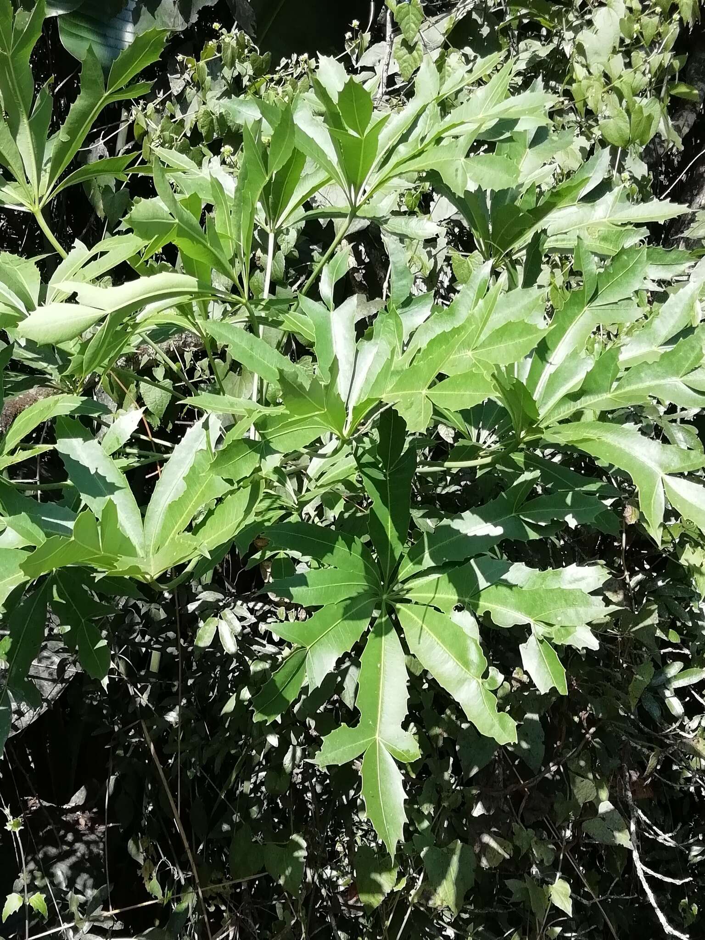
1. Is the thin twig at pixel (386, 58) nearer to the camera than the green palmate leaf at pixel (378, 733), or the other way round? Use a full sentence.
Of the green palmate leaf at pixel (378, 733) and the thin twig at pixel (386, 58), the one in front from the camera's view is the green palmate leaf.
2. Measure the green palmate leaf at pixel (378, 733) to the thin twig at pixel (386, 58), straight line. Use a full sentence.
Between the green palmate leaf at pixel (378, 733) and the thin twig at pixel (386, 58), the distance is 102.8 cm.
